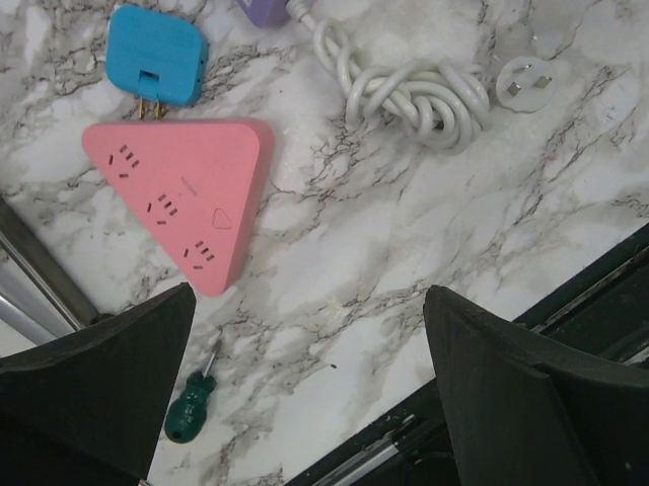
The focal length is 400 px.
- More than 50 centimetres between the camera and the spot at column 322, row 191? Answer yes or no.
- No.
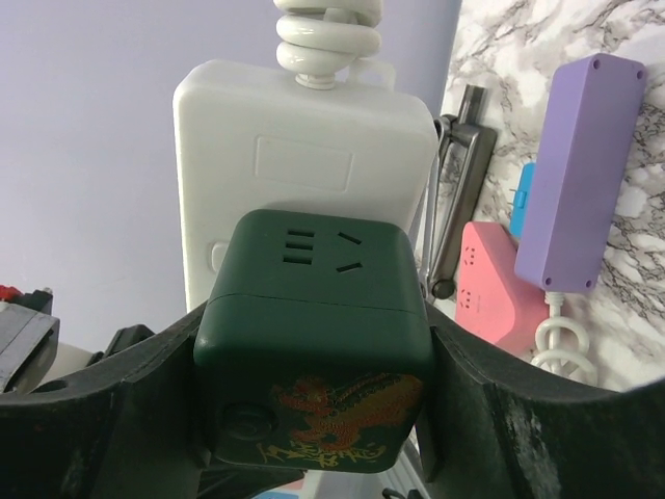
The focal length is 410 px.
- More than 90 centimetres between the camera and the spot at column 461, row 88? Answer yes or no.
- No.
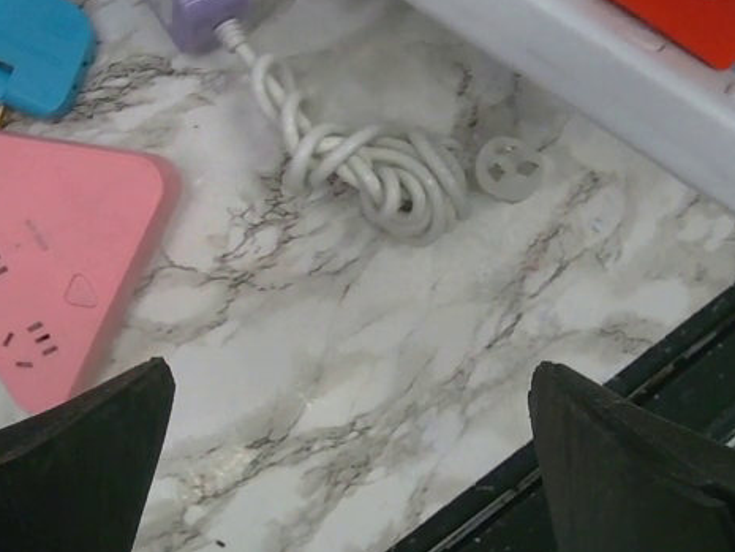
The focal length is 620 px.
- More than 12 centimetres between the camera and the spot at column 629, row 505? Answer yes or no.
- No.
